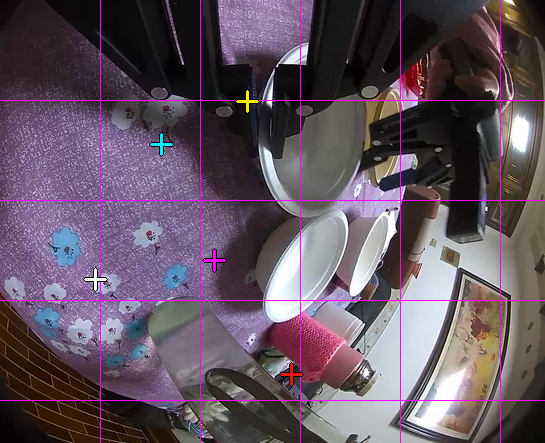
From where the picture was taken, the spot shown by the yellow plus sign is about 7.4 centimetres away.
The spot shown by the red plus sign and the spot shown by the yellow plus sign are 142.7 centimetres apart.
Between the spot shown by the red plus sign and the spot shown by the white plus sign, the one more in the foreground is the spot shown by the white plus sign.
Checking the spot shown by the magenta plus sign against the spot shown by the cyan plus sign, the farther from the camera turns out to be the spot shown by the magenta plus sign.
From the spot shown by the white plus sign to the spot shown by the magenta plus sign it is 9.6 centimetres.
